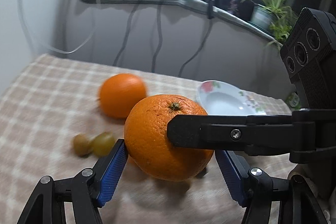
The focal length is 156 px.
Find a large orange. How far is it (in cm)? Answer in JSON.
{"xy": [159, 137], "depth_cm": 9.3}
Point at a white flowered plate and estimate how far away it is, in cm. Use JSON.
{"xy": [225, 97], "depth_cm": 34.6}
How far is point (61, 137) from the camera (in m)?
0.163
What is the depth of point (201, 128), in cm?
7.9
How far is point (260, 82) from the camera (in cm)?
68.4
